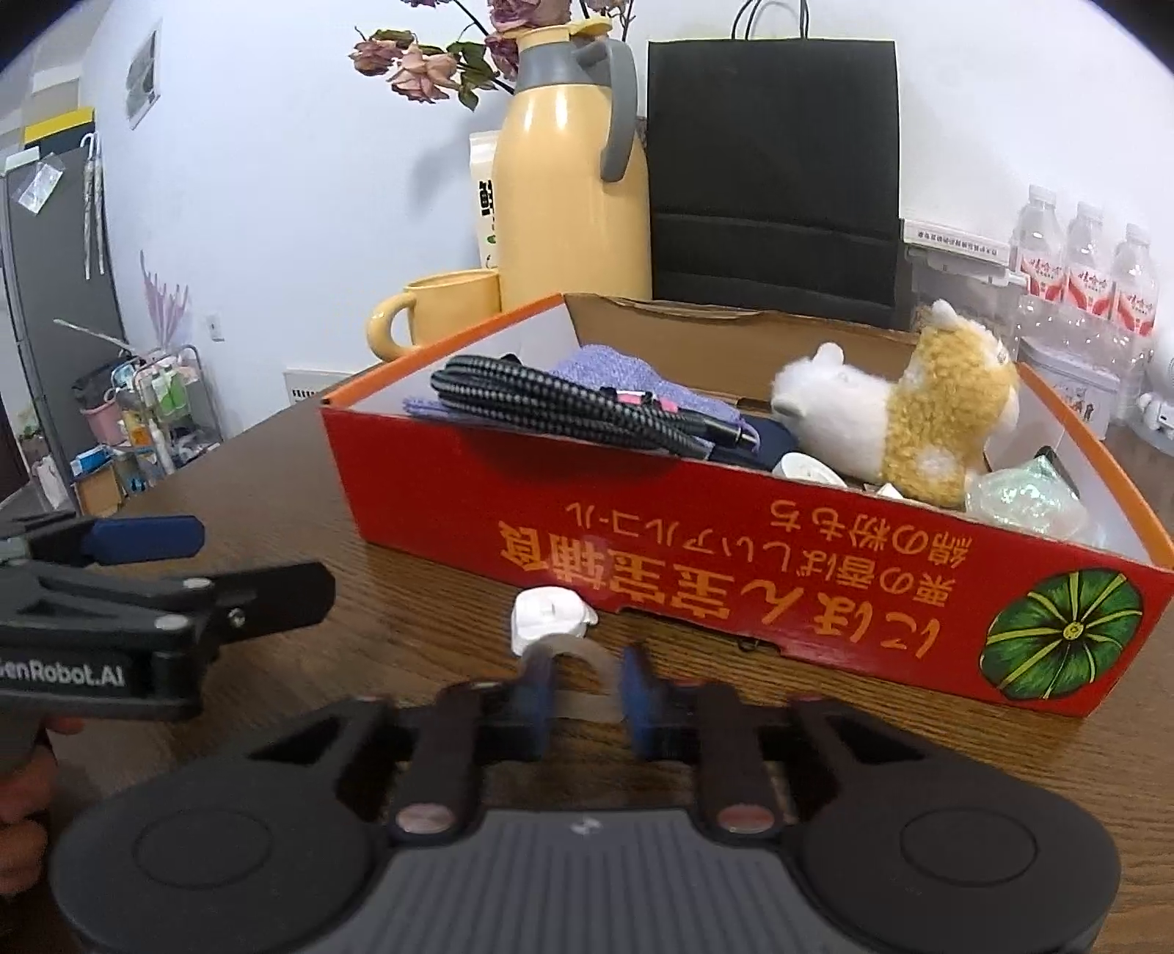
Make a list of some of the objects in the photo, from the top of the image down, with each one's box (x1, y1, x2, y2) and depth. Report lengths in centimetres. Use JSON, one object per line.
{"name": "yellow thermos jug", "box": [493, 18, 652, 310], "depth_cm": 36.6}
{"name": "black paper bag", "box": [648, 39, 900, 327], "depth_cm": 40.4}
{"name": "clear plastic container", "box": [906, 247, 1027, 360], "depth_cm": 34.5}
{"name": "yellow mug", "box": [366, 269, 501, 361], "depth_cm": 45.6}
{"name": "red cardboard box", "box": [322, 296, 1174, 716], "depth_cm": 14.5}
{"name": "plush toy", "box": [772, 301, 1018, 507], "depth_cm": 21.7}
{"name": "purple cloth", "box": [551, 345, 741, 423], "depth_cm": 26.2}
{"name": "black braided cable", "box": [431, 355, 708, 459], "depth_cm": 13.9}

